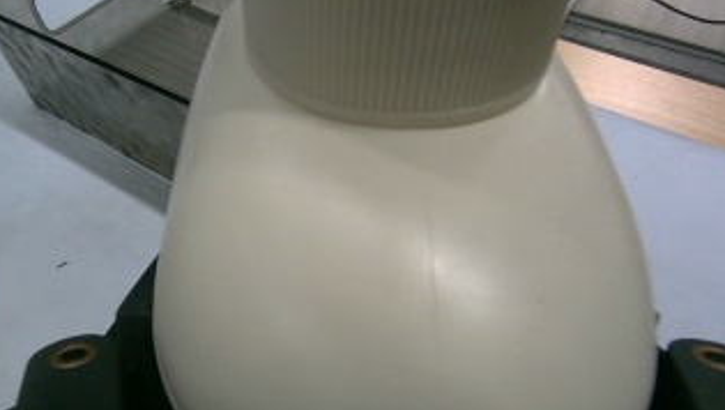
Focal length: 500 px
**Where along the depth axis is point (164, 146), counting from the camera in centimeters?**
approximately 25.8 cm

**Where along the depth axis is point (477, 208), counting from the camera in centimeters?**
approximately 6.9 cm

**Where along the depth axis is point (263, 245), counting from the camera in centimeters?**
approximately 6.4 cm

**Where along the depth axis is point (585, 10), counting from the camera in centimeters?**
approximately 160.4 cm

